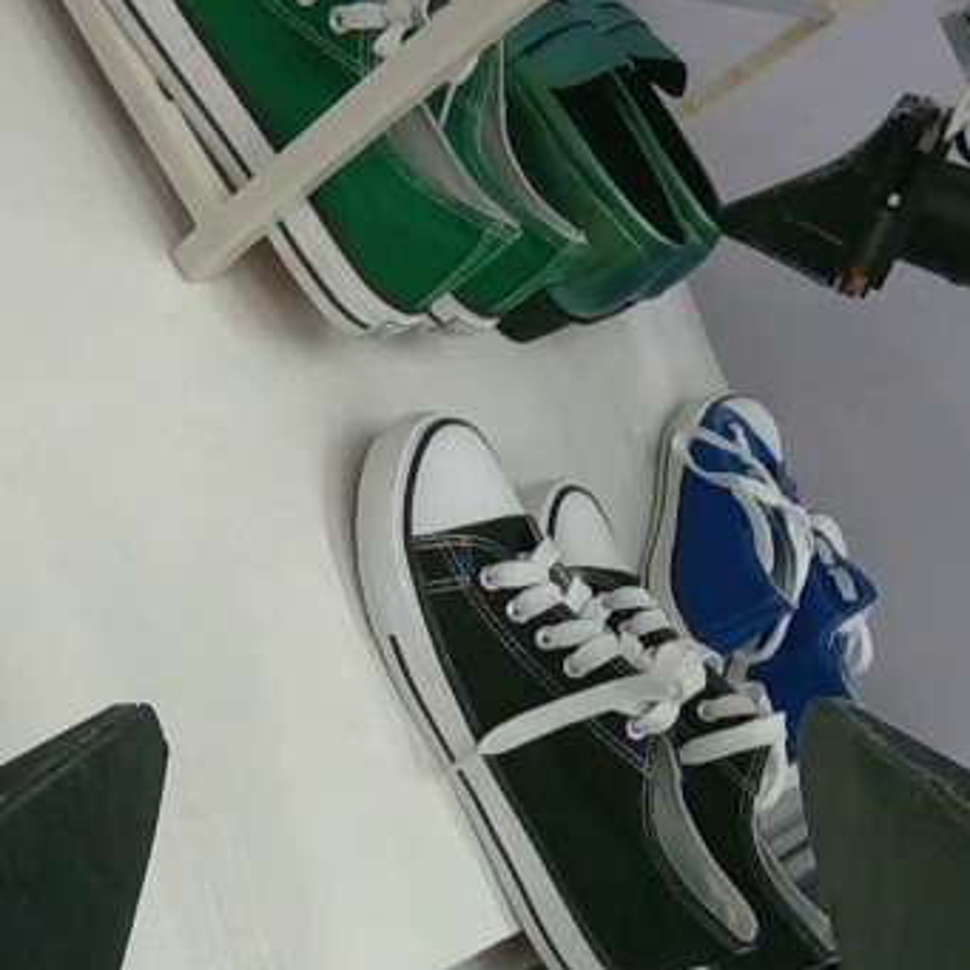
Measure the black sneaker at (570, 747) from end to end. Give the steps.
Actual size ≈ 24.5 cm
Opposite edges: (404, 424), (683, 968)
Size in pixels = √((683 − 404)² + (968 − 424)²) = 611 px
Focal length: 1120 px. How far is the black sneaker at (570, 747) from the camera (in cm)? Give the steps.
Distance from the camera = focal length × actual size ÷ size in pixels = 1120 × 24.5 ÷ 611 = 44.9 cm
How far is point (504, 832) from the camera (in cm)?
44.2
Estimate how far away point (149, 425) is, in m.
0.395
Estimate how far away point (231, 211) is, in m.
0.407
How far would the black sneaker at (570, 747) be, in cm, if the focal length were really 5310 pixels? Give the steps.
Distance from the camera = focal length × actual size ÷ size in pixels = 5310 × 24.5 ÷ 611 = 212.9 cm
